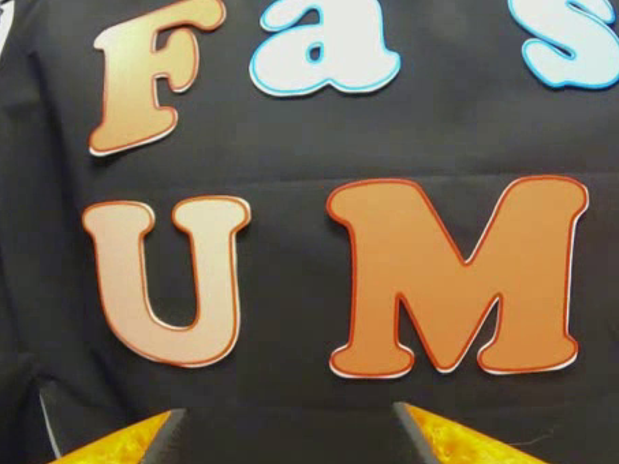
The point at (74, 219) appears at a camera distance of 76.2 cm.
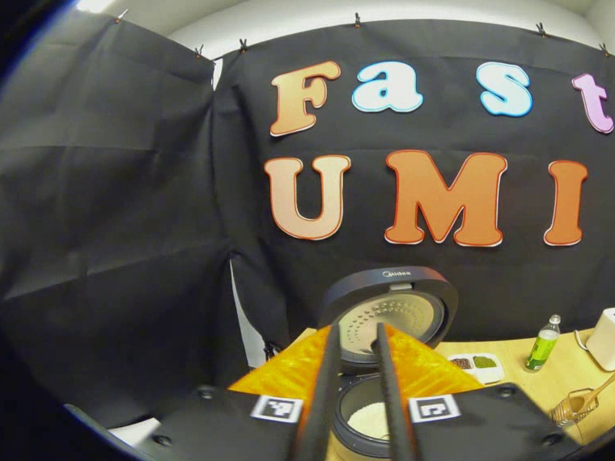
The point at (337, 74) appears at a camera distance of 77.4 cm.
